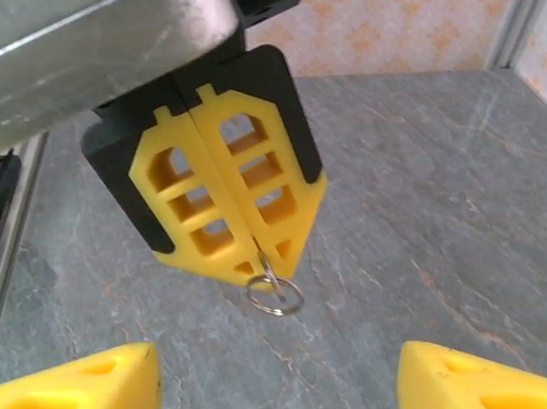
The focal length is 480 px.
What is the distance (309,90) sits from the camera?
2.288ft

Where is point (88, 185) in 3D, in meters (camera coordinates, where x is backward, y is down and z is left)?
(-0.538, -0.022, 0.207)

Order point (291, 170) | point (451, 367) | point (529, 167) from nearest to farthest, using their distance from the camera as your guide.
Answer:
point (451, 367) < point (291, 170) < point (529, 167)

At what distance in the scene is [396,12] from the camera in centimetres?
73.5

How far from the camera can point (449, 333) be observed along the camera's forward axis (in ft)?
1.41

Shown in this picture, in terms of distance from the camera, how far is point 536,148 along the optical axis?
629 millimetres

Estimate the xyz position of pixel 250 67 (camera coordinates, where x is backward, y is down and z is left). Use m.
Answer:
(-0.112, -0.032, 0.005)

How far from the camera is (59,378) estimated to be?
7.7cm

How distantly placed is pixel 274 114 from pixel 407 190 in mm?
466

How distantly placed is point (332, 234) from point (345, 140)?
0.536 feet

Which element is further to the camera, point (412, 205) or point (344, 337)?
point (412, 205)

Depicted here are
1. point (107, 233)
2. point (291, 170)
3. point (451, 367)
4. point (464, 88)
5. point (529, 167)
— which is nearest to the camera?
point (451, 367)

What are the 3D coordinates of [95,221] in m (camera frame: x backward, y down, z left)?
(-0.502, 0.017, 0.186)

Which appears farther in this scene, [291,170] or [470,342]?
[470,342]

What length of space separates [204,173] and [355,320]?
34.6 cm

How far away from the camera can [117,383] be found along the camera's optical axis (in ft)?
0.25

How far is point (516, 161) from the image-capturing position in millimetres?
608

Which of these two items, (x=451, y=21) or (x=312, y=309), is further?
(x=451, y=21)

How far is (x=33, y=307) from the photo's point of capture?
0.43 metres

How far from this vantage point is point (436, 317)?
1.449 feet

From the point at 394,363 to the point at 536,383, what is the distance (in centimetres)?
35.7

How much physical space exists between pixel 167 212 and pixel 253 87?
3.8 cm

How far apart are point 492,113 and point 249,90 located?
65.9cm
